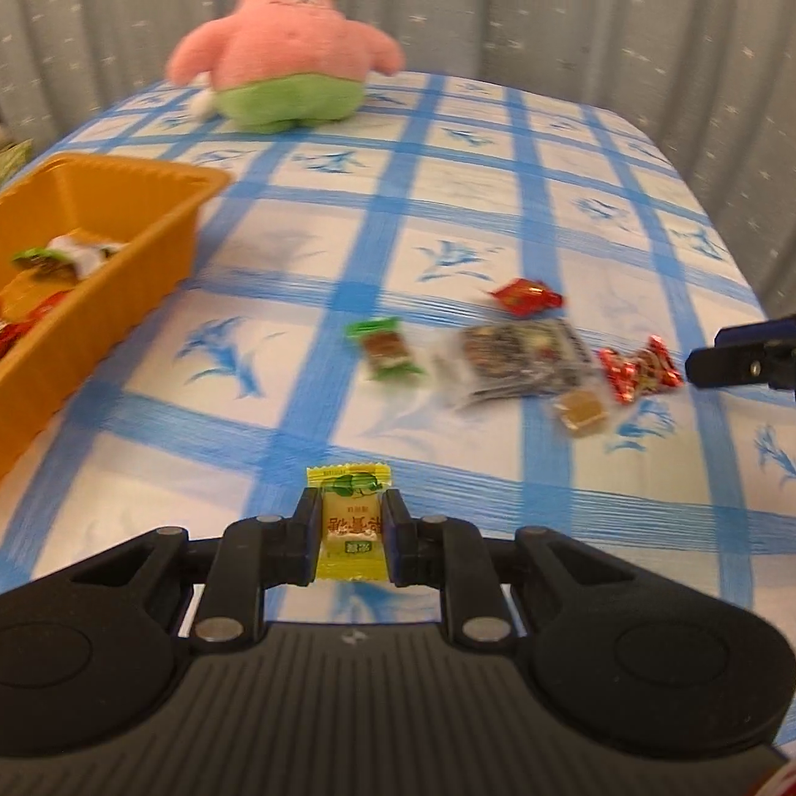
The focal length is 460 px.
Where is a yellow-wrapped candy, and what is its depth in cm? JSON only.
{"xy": [350, 554], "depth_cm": 14.3}
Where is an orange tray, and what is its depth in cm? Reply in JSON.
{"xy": [47, 360], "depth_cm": 19.1}
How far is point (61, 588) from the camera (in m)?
0.06
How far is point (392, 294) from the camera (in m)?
0.27
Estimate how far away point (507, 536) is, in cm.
18.4
